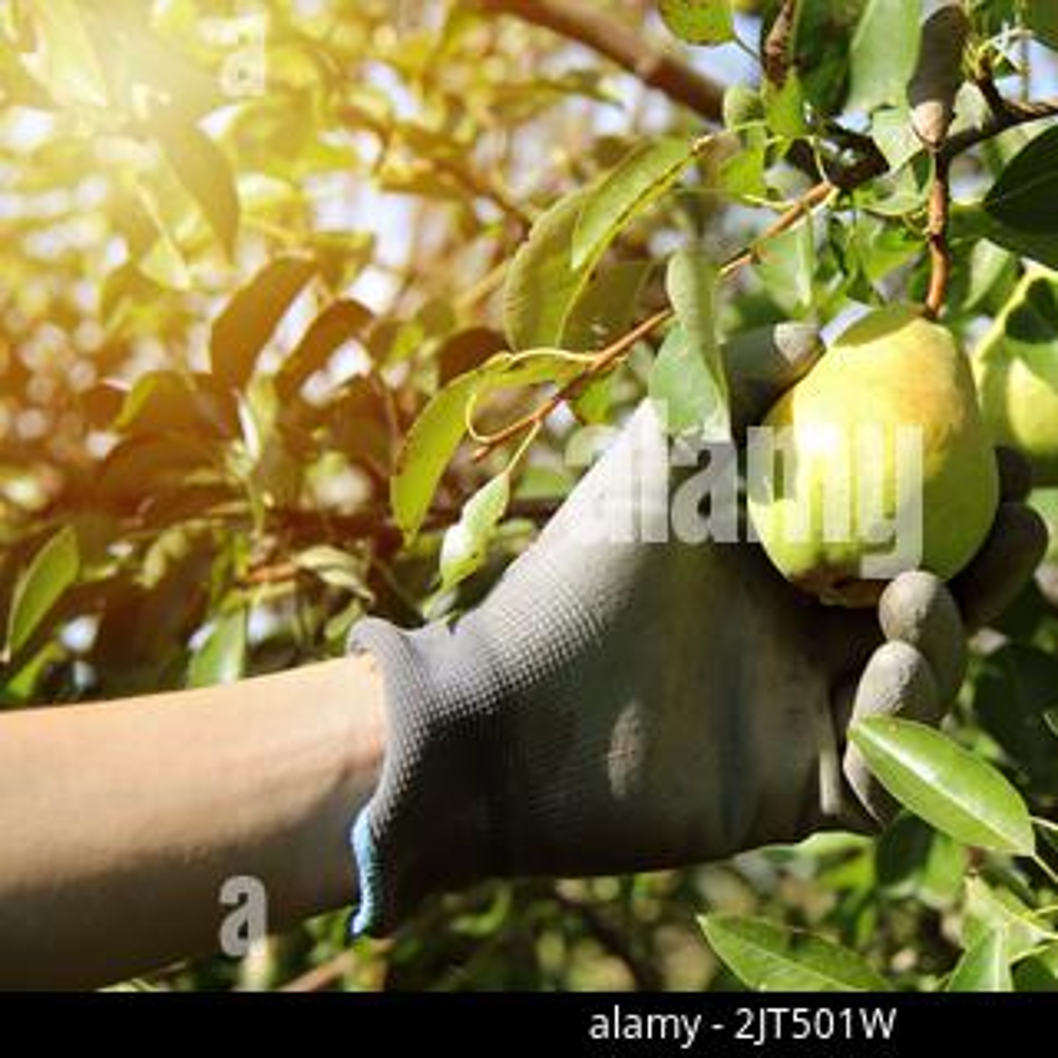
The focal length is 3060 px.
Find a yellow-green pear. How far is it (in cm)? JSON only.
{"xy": [874, 461], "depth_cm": 78.9}
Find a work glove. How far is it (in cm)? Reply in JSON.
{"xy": [656, 682], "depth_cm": 85.3}
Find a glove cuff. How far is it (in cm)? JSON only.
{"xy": [428, 775], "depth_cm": 82.3}
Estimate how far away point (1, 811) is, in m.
0.80
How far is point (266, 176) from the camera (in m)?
1.13
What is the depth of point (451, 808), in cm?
83.4
